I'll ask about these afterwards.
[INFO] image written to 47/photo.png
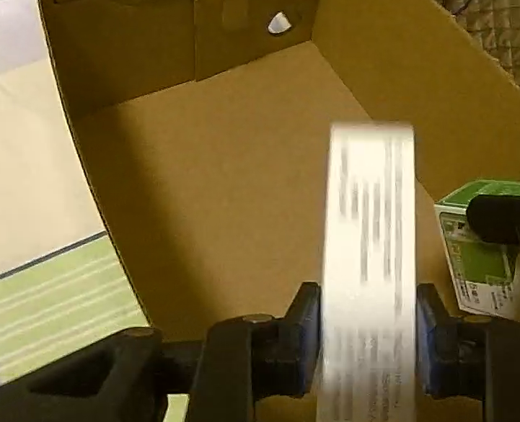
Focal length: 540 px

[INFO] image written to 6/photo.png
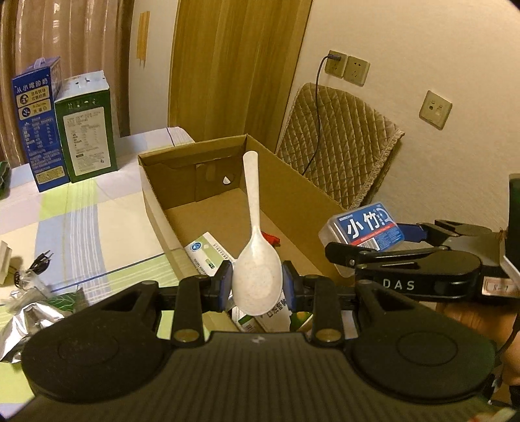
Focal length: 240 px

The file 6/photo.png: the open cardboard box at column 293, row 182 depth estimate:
39 cm.
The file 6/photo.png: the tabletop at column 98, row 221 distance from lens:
38 cm.
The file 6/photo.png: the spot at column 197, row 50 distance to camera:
58 cm.
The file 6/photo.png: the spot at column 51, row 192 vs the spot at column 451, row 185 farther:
The spot at column 451, row 185.
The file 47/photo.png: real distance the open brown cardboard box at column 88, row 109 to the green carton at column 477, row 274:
29 cm.
